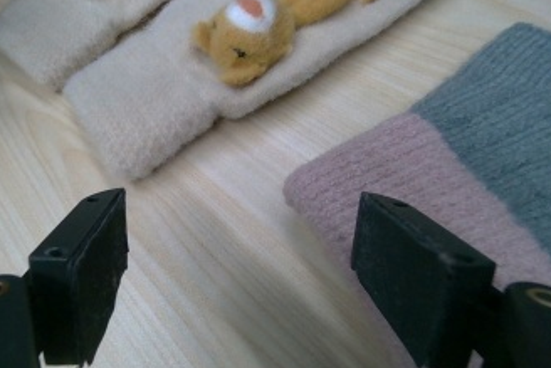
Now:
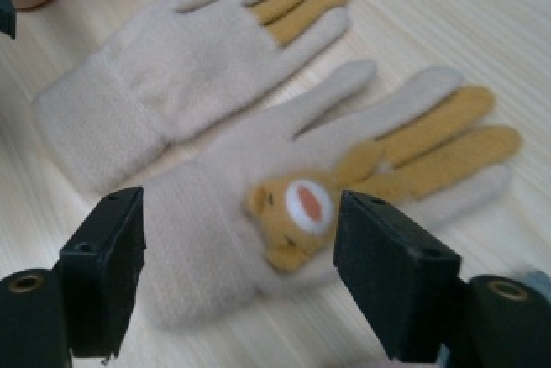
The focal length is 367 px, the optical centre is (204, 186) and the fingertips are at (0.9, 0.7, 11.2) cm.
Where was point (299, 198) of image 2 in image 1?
[238, 4]
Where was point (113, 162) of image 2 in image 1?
[64, 49]
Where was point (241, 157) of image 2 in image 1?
[185, 12]
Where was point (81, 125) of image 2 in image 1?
[32, 27]
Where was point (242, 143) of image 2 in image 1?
[186, 4]
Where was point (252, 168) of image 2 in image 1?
[197, 16]
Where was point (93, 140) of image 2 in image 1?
[43, 36]
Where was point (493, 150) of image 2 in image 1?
out of view
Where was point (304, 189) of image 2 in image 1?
out of view
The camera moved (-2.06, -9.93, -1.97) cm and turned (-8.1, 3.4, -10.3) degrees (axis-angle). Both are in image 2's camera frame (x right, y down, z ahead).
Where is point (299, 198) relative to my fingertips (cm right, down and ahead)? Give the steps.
In image 1: (238, 4)
Lens distortion: small
Without the rotation = (238, 4) rotated by (8.1, -3.4, 10.3) degrees = (257, -56)
Disparity in y = -56 - 198 = -254 px
Pixels from centre = -56 - 186 = -242 px
Depth = (focal length · move down - pixels from centre · move ahead) / disparity = (367 · (-9.93) - (-242) · (-1.97)) / (-254) = (-3644.31 - 476.74) / (-254) = -4121.05 / (-254) = 16.2 cm
Right of the camera = (x - centre x) · depth / focal length = (299 - 204) · 16.2 / 367 = 4.2 cm
Down from the camera = (y - centre y) · depth / focal length = (198 - 186) · 16.2 / 367 = 0.5 cm
Offset = (right, down, depth) - fingertips = (4.2, 0.5, 16.2) - (0.9, 0.7, 11.2) = (3.3, -0.2, 5.0) cm
Would closing now pinch that exact spot? no
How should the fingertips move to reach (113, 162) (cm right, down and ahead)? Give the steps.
In image 1: (64, 49)
Lens distortion: small
Without the rotation = (64, 49) rotated by (8.1, -3.4, 10.3) degrees = (62, -46)
Disparity in y = -46 - 162 = -208 px
Pixels from centre = -46 - 186 = -232 px
Depth = (focal length · move down - pixels from centre · move ahead) / disparity = (367 · (-9.93) - (-232) · (-1.97)) / (-208) = (-3644.31 - 457.04) / (-208) = -4101.35 / (-208) = 19.7 cm
Right of the camera = (x - centre x) · depth / focal length = (113 - 204) · 19.7 / 367 = -4.9 cm
Down from the camera = (y - centre y) · depth / focal length = (162 - 186) · 19.7 / 367 = -1.3 cm
Offset = (right, down, depth) - fingertips = (-4.9, -1.3, 19.7) - (0.9, 0.7, 11.2) = (-5.8, -2.0, 8.5) cm
Would closing now pinch that exact spot? no
